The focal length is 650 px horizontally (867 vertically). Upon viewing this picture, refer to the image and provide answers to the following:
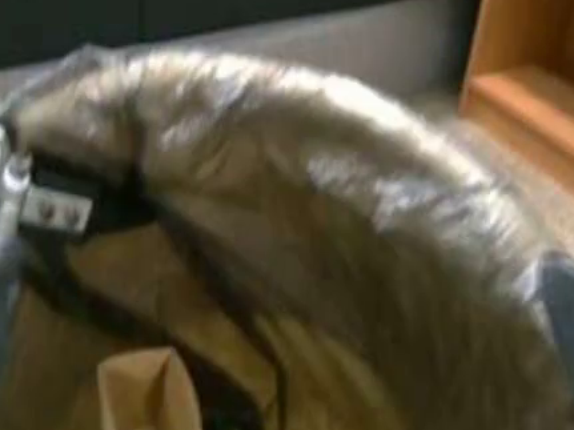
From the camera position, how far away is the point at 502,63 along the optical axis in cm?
137.9

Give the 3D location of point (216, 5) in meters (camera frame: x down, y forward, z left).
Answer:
(-0.236, 1.004, 0.110)

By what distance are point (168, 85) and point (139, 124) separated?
0.015 m

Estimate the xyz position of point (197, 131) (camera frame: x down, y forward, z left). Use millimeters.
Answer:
(-18, 195, 27)

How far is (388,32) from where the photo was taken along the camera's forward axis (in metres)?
1.249

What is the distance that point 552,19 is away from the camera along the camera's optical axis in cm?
141.5

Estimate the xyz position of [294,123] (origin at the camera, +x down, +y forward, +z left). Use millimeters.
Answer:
(-19, 184, -2)

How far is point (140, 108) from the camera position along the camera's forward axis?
0.196 meters

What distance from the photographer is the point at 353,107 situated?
17.8cm

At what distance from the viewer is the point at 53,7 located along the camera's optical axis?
879 millimetres

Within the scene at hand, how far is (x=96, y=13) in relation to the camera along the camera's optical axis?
2.990 feet

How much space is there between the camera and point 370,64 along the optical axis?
4.125 ft

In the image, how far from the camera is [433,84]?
140.8 cm
